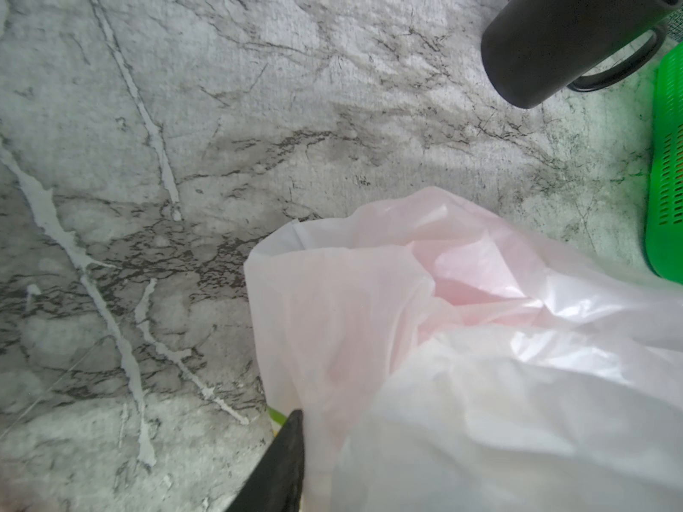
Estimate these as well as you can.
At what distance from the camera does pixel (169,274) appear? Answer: Somewhere near 13.9 centimeters.
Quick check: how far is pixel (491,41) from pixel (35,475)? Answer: 36.1 centimeters
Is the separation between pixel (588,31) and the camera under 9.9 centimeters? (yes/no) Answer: No
